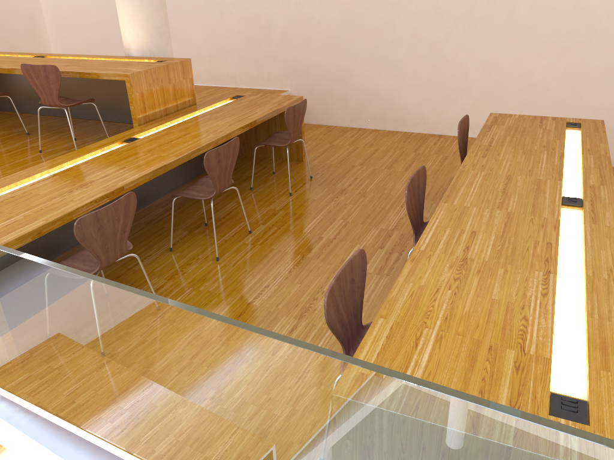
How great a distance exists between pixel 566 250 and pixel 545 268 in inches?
9.1

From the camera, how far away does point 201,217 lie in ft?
12.9

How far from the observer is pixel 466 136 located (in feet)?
11.9

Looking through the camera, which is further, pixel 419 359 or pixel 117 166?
pixel 117 166

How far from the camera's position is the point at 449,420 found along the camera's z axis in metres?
1.18

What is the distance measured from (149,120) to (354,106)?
101 inches

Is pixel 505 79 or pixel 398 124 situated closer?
pixel 505 79

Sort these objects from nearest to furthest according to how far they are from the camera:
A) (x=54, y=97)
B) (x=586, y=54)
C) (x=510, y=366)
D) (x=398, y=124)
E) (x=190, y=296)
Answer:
(x=510, y=366), (x=190, y=296), (x=54, y=97), (x=586, y=54), (x=398, y=124)

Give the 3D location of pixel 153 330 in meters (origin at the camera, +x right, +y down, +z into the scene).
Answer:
(-0.46, 0.30, 1.60)

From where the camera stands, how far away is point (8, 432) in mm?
2392

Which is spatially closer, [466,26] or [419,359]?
[419,359]

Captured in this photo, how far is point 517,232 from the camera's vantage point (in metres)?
2.21

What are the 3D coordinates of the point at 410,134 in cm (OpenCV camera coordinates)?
(111, -102, 569)

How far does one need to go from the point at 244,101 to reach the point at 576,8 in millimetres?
3034

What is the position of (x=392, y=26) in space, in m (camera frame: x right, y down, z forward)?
(0.87, -2.06, 5.39)

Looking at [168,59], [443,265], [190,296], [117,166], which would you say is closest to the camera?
[443,265]

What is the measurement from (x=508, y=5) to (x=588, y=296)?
3.98 meters

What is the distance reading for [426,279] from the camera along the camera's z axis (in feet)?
6.22

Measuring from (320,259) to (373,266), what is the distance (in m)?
0.34

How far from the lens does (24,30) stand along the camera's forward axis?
7002 millimetres

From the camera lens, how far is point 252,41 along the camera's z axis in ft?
20.0

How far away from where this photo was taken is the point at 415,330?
1.63m

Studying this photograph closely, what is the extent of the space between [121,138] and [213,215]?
1.03 m
